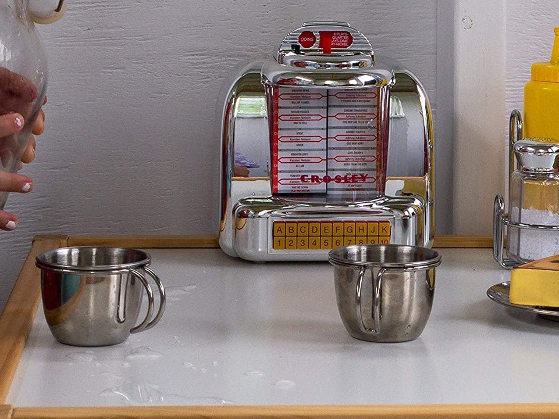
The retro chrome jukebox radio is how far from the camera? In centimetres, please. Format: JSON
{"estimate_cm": 106.6}

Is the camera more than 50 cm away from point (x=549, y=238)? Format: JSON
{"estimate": true}

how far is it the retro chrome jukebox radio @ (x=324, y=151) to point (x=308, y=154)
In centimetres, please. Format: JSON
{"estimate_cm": 1.2}

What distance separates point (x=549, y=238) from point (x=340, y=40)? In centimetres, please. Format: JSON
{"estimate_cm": 21.9}

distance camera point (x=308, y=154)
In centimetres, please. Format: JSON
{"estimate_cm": 106.6}

